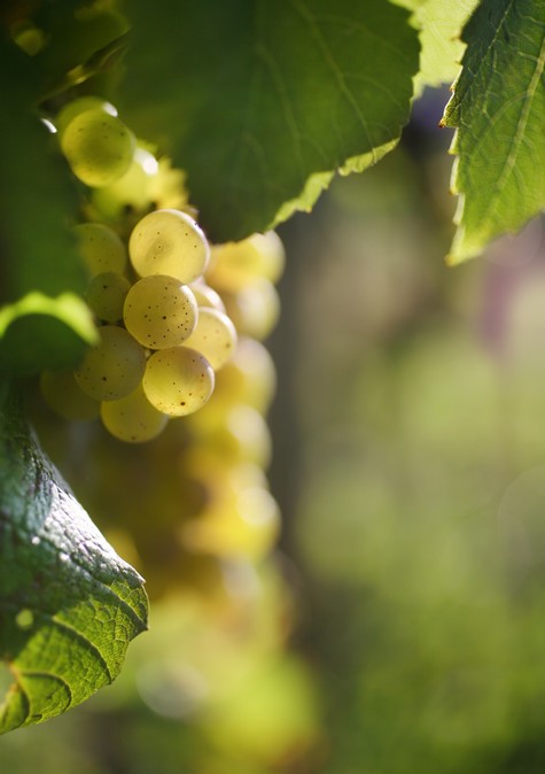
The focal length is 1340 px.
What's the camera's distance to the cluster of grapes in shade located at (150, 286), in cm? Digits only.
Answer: 23.0
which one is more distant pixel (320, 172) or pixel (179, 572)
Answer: pixel (179, 572)
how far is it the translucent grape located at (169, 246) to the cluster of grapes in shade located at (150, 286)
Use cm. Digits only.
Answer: 0.9
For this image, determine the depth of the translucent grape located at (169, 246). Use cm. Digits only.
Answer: 23.3
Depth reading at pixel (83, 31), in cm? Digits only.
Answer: 21.5
